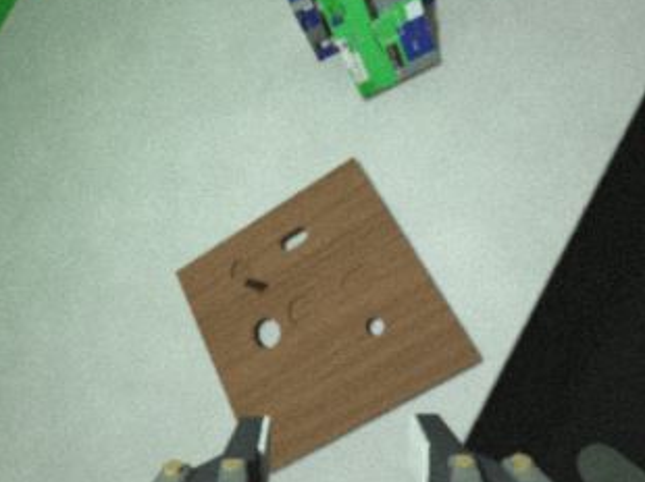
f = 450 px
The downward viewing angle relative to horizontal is 70 degrees.
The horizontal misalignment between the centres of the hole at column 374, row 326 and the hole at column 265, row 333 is 10 centimeters.
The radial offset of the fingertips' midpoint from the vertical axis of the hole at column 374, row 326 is 5 centimeters.
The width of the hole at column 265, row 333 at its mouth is 3 centimeters.
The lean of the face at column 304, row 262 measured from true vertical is 90 degrees.
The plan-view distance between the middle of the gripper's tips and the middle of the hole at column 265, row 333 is 13 centimeters.
